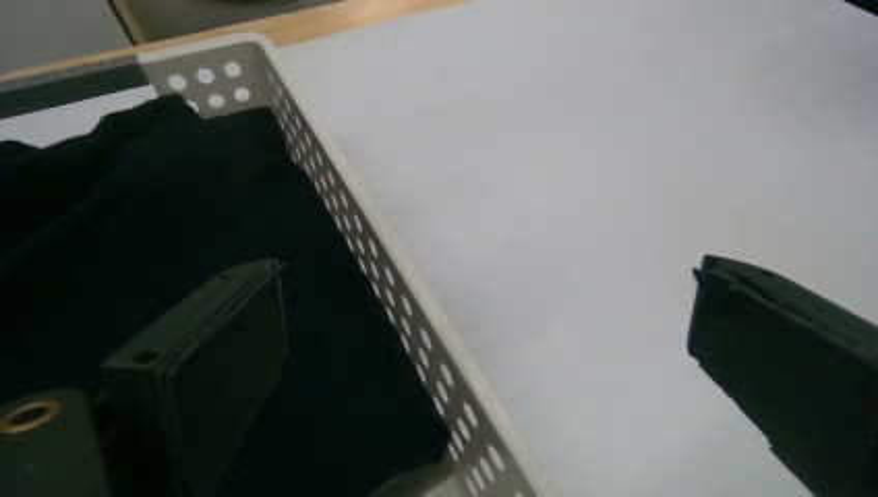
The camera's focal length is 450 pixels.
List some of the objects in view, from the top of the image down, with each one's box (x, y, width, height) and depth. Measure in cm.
1. white plastic basket: [0, 35, 559, 462], 14.5 cm
2. black folded cloth: [0, 95, 449, 402], 20.8 cm

